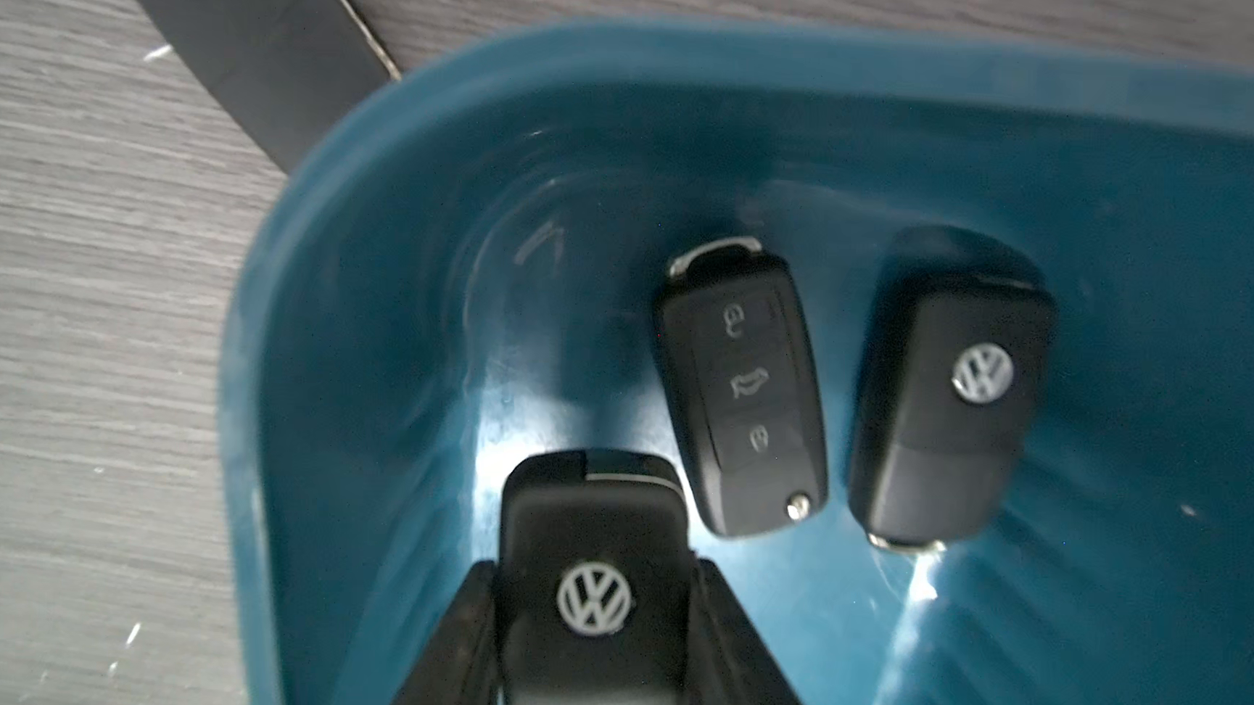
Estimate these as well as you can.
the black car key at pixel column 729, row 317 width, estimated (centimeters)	3
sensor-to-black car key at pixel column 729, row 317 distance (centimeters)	10
